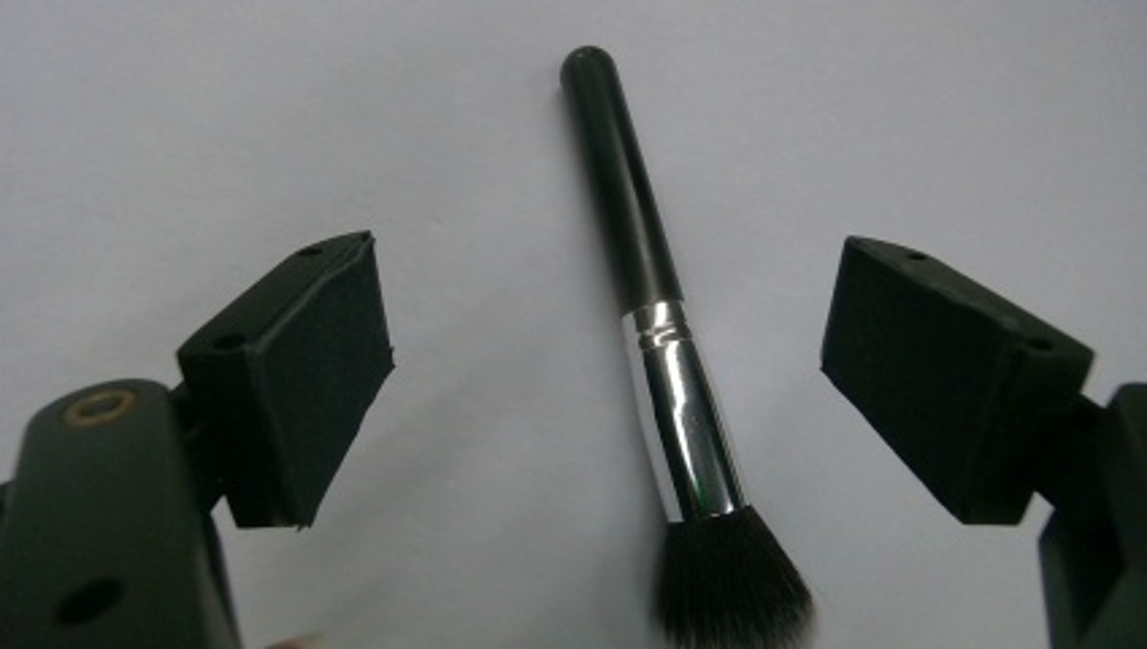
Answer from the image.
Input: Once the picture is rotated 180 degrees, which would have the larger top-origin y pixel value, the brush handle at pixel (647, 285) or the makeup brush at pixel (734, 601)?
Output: the brush handle
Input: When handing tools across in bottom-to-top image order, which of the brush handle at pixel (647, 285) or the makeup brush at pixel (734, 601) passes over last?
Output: the brush handle
